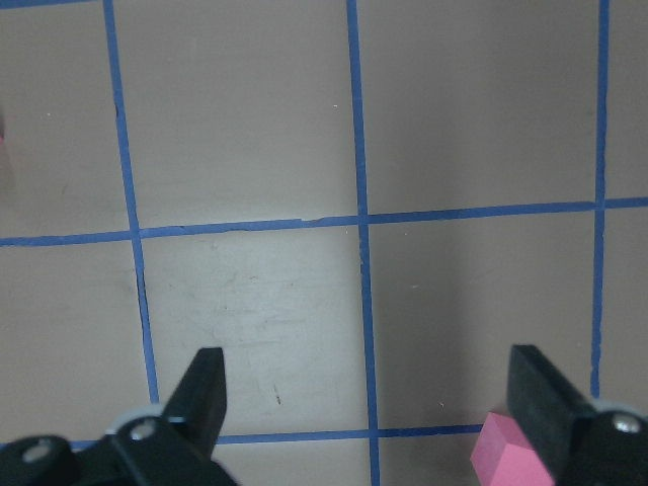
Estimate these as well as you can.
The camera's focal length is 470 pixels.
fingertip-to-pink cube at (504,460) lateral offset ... Right 0.148 metres
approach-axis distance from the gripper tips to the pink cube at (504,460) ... 0.255 metres
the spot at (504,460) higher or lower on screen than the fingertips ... Lower
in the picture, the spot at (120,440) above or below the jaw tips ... Below
